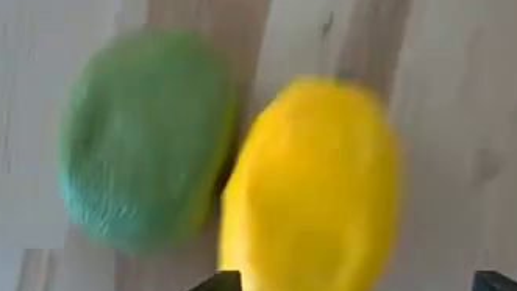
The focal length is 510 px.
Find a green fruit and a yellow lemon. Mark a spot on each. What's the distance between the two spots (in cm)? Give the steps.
Green fruit: at (147, 135), depth ≈ 12.0 cm
Yellow lemon: at (313, 205), depth ≈ 12.3 cm
Gap in the image plane ≈ 4.3 cm
Depth gap = 12.3 − 12.0 = 0.3 cm
Distance = √(gap in the image plane² + depth gap²) = √(4.3² + 0.3²) = 4.3 cm
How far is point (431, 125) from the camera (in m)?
0.164
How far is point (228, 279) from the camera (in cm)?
10.0
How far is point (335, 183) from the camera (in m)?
0.124
